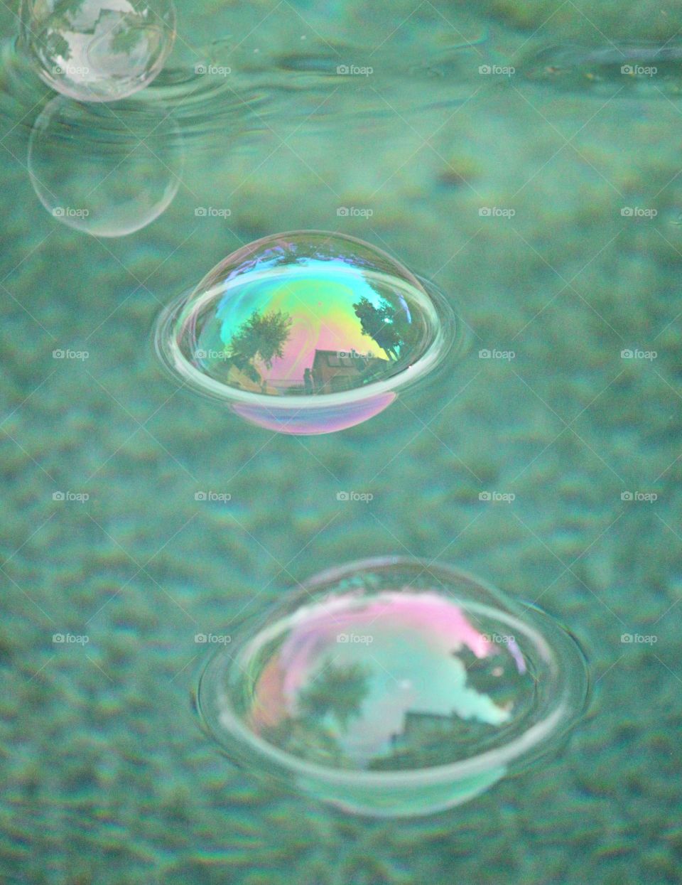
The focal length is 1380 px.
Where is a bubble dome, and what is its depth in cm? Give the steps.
Pixel: (393, 687)
Edge pixels: (197, 698), (585, 677)
Span in the image = sqrt((585 - 197)^2 + (698 - 677)^2) = 389 px
Real span: about 4.5 cm
Depth = focal length * real span / span in the image = 1380 * 4.5 / 389 = 16.0 cm
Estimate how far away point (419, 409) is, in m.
0.177
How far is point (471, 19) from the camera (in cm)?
17.4
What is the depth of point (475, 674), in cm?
15.7
